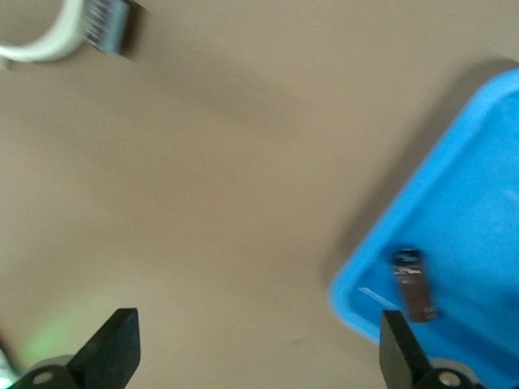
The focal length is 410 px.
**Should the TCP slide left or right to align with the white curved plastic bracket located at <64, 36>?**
left

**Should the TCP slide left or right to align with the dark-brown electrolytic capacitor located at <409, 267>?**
right

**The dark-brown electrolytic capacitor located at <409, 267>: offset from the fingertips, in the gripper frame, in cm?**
right by 11.5 centimetres / down by 2.9 centimetres / forward by 17.9 centimetres

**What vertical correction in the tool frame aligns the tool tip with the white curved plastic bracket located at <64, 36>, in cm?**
up by 16.8 centimetres

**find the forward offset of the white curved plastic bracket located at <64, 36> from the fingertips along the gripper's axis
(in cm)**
approx. 20.6 centimetres

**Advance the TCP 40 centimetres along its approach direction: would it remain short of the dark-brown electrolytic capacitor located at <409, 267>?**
nope

